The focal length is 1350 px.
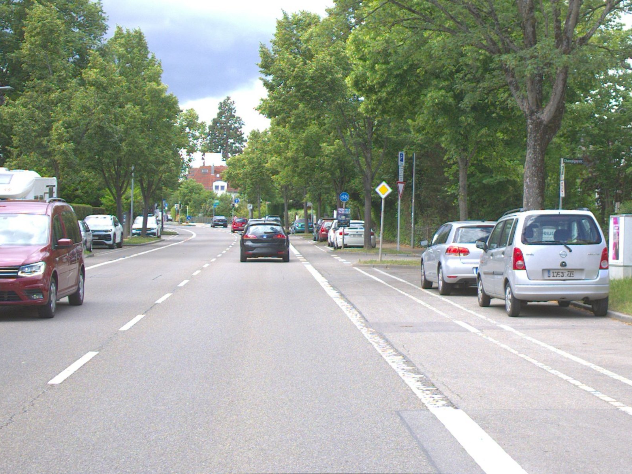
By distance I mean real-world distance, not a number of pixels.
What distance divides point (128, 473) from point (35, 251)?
12.8m

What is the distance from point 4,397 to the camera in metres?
11.5

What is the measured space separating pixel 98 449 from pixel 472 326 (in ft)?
36.0

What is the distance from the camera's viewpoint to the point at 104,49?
206 feet

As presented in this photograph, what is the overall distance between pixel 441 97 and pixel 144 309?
797 inches

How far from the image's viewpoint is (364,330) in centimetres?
1869

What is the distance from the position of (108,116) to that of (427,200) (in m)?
21.9

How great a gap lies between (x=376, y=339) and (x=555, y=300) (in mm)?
4591

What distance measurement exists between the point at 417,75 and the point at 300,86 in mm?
16692

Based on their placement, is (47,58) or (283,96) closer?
(47,58)

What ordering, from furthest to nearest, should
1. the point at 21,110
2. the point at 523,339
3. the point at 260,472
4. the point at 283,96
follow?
the point at 283,96 > the point at 21,110 > the point at 523,339 > the point at 260,472

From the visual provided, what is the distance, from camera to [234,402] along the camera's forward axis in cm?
1133

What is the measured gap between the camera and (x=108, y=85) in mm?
50923

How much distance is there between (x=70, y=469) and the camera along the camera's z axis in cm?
832

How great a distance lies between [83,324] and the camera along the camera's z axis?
63.9 ft

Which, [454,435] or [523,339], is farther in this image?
[523,339]

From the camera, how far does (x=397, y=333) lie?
716 inches

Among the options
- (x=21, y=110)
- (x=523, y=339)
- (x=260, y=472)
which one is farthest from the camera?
(x=21, y=110)

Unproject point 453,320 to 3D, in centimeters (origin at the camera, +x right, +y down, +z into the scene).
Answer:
(208, 126, 2042)

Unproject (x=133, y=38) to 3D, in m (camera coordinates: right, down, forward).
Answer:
(-9.99, -10.82, 74.11)

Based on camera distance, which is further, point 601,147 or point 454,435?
point 601,147

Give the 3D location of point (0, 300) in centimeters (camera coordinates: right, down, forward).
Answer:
(-470, 94, 2020)

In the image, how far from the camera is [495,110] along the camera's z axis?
42.1 meters
